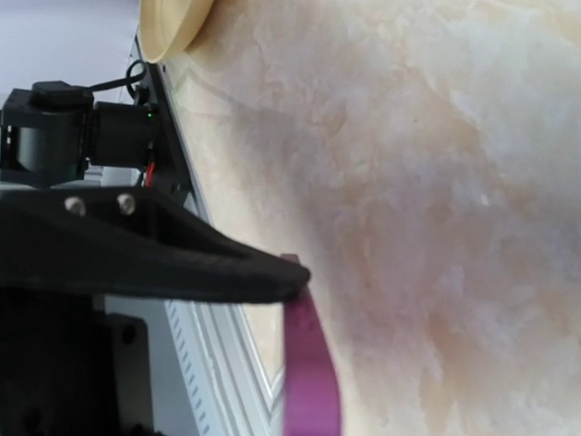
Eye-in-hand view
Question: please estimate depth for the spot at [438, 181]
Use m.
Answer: roughly 0.170 metres

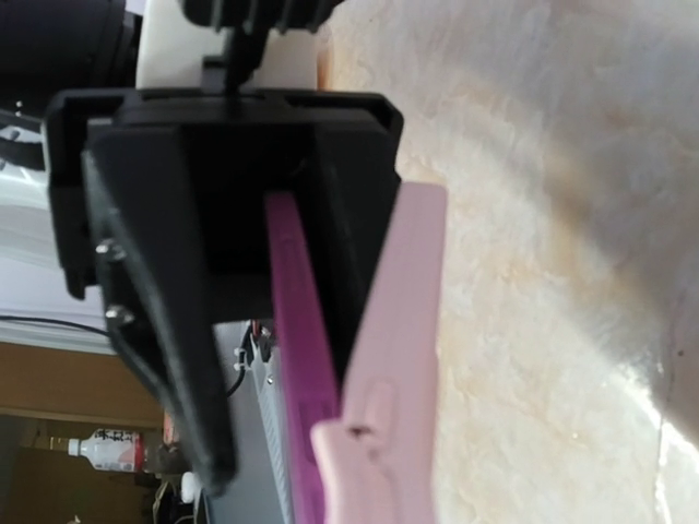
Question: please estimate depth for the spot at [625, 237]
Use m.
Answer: roughly 0.170 metres

